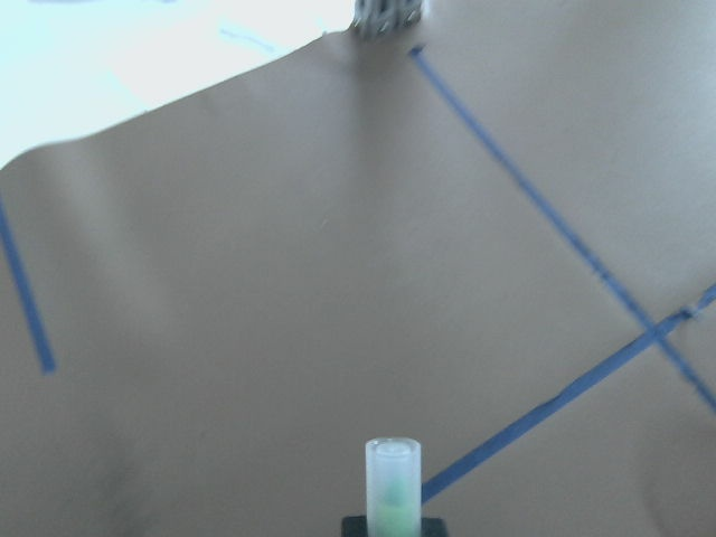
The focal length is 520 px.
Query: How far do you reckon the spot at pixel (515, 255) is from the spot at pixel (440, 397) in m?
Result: Around 0.128 metres.
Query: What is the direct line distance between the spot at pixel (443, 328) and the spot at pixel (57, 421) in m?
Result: Roughly 0.280 metres.
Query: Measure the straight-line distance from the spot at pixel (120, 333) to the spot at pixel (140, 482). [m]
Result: It comes to 0.108 metres.
